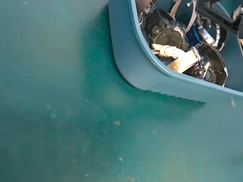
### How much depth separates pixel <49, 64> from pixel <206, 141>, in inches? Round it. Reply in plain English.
The gap is 4 inches.

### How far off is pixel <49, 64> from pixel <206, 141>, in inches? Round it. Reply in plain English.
Somewhere around 10 inches.

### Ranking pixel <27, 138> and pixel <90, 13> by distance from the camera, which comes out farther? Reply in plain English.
That's pixel <90, 13>.

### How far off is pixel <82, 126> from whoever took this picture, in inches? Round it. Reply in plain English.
Roughly 8 inches.

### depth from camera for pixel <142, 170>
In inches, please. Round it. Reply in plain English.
I'd estimate 9 inches.

